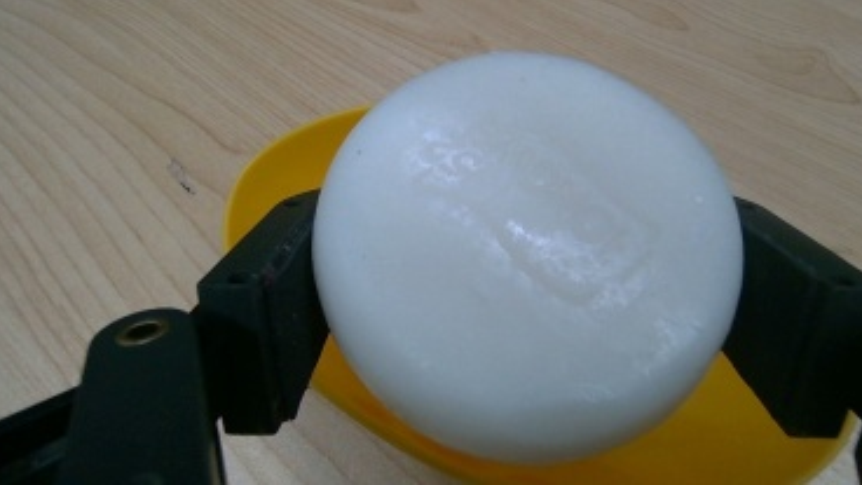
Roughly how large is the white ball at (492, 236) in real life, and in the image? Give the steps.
True span ≈ 6.1 cm
Opposite edges: (347, 139), (701, 375)
Span in pixels = √((701 - 347)² + (375 - 139)²) = 425 px
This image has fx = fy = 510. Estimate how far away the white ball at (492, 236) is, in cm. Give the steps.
Depth = focal length · true span / span in pixels = 510 · 6.1 / 425 = 7.3 cm
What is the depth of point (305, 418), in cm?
14.1
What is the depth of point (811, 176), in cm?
17.1
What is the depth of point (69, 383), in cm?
14.8
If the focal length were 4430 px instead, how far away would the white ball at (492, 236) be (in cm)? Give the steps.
Depth = focal length · true span / span in pixels = 4430 · 6.1 / 425 = 63.6 cm
